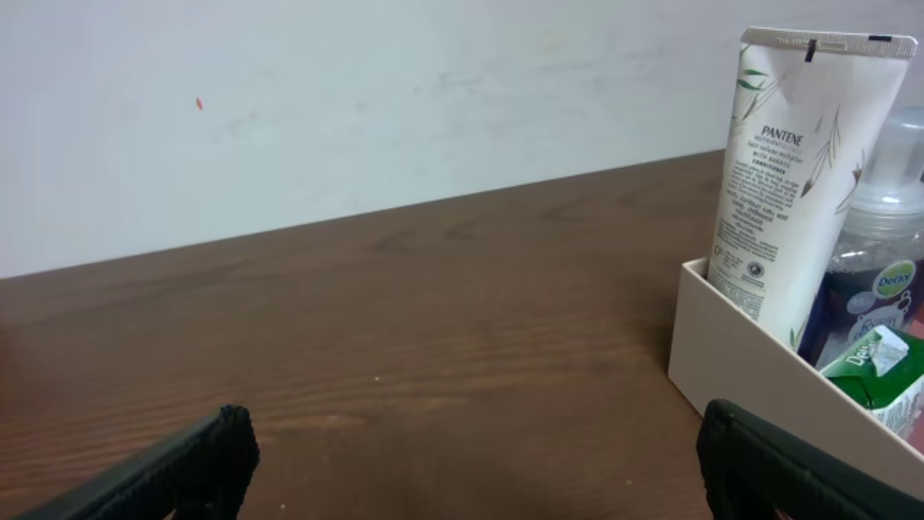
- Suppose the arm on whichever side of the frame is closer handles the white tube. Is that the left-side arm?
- No.
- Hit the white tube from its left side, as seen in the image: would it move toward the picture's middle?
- No.
